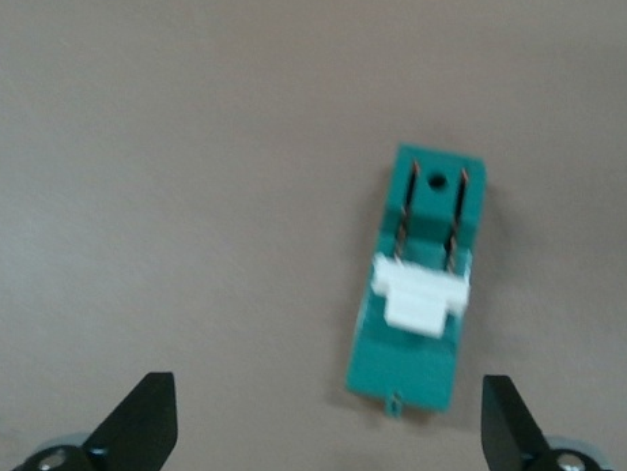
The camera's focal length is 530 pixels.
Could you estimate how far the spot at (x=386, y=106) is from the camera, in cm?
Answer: I'd estimate 29.5 cm.
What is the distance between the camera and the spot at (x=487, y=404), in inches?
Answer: About 5.6 in.
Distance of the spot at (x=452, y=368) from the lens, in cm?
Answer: I'd say 21.5 cm.
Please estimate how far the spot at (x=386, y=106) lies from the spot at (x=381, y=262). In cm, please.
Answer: About 11.8 cm apart.
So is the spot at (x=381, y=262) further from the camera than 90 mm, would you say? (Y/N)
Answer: Y
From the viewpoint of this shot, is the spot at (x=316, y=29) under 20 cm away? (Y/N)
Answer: N
